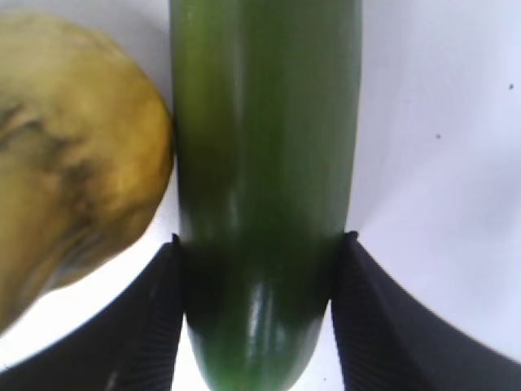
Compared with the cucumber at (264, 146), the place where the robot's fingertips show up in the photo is lower.
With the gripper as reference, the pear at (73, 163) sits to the left.
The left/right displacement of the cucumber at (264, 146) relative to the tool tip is 0.001 m right.
